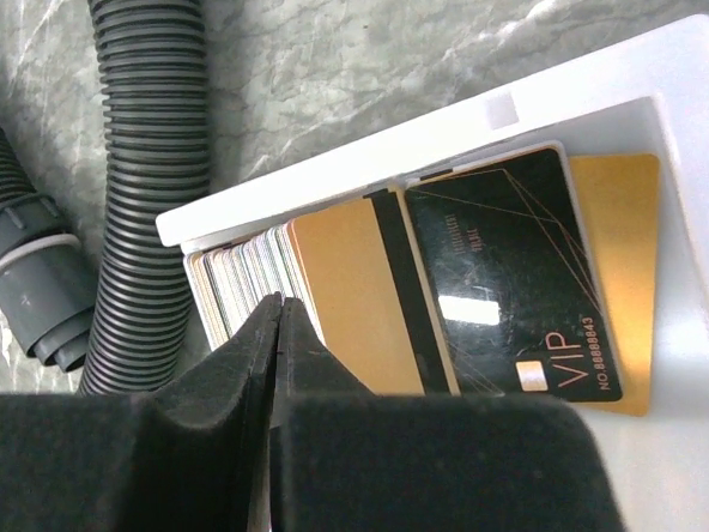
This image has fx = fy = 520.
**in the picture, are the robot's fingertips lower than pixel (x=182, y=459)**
no

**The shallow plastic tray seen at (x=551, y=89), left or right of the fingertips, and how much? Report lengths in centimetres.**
right by 5.4

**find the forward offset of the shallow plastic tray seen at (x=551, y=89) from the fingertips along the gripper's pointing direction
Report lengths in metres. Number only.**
0.006

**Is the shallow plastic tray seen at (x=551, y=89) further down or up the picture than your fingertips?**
up

